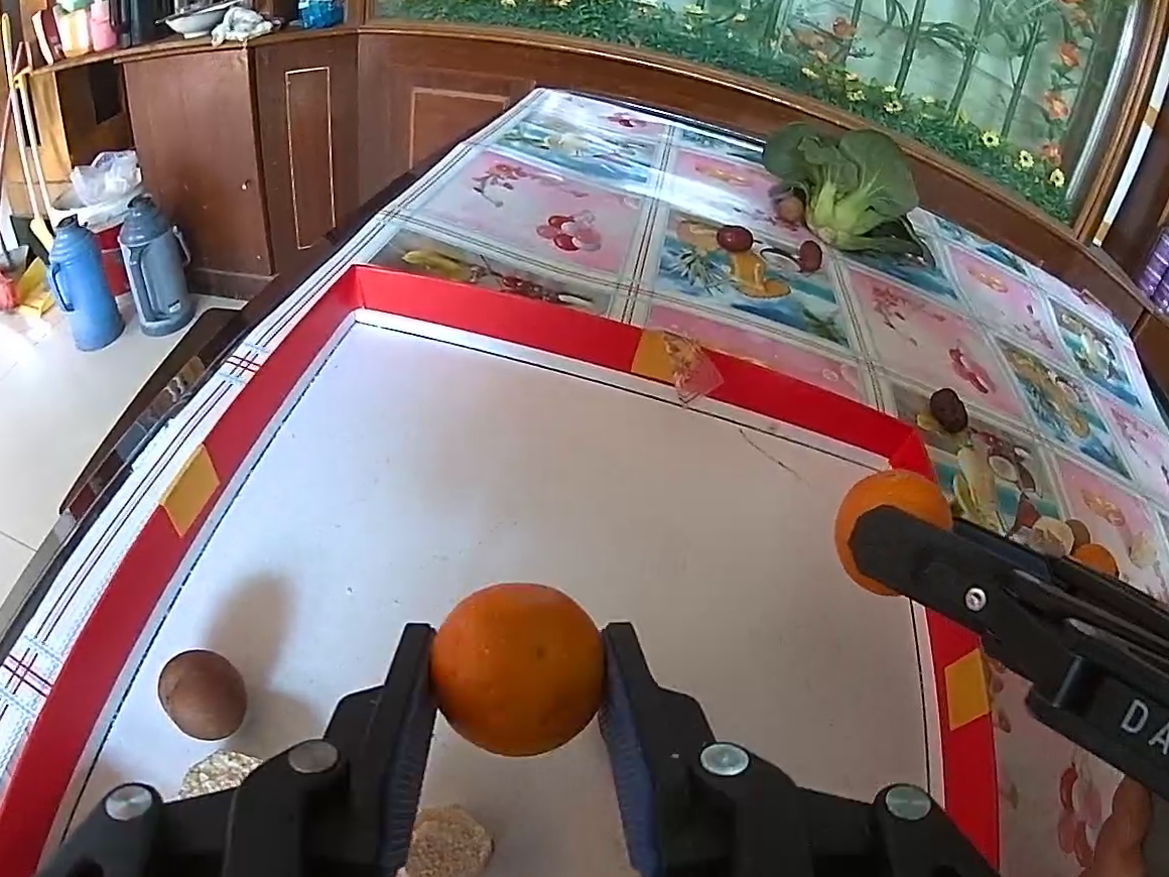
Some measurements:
Numbering the items starting from the image's right edge, which gets number 1, the orange at (518, 666) or the brown round fruit at (199, 684)?
the orange

In the image, which direction should the brown round fruit at (199, 684) be nudged to increase its distance from the orange at (518, 666), right or left?
left

